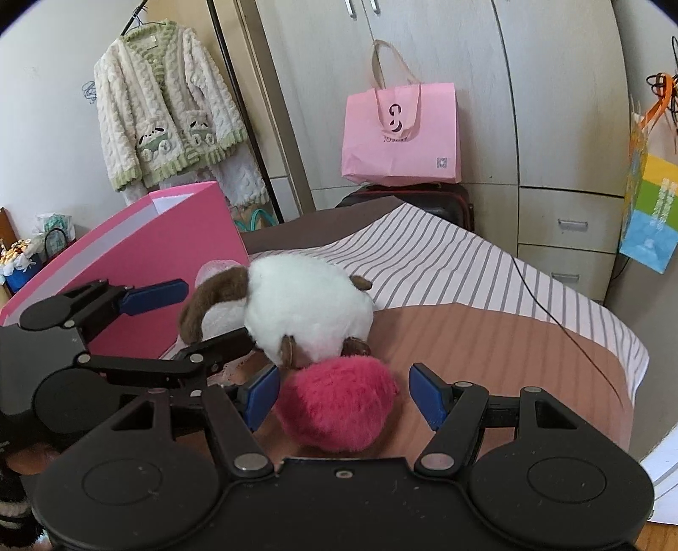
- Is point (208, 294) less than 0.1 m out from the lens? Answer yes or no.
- no
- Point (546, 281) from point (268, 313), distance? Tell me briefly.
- ~0.215 m
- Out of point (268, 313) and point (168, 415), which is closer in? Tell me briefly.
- That's point (168, 415).
